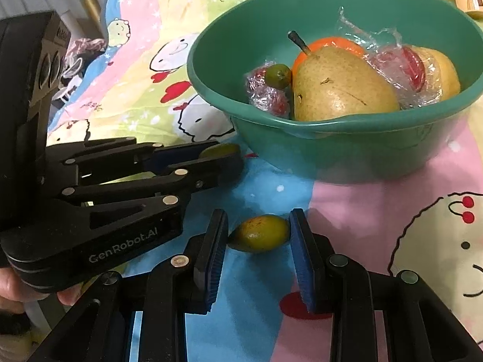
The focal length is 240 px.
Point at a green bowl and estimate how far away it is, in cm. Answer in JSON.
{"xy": [369, 142], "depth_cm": 8.7}
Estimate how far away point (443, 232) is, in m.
0.097
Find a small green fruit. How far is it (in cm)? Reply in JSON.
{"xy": [278, 74], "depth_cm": 16.0}
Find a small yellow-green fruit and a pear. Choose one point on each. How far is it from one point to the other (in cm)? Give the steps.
Small yellow-green fruit: pixel (259, 234), depth ≈ 10.9 cm
Pear: pixel (340, 86), depth ≈ 9.5 cm
Gap across the image ≈ 7.5 cm
Depth gap = 10.9 − 9.5 = 1.4 cm
Distance = √(gap across the image² + depth gap²) = √(7.5² + 1.4²) = 7.6 cm
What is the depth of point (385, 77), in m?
0.101
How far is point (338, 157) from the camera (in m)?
0.101
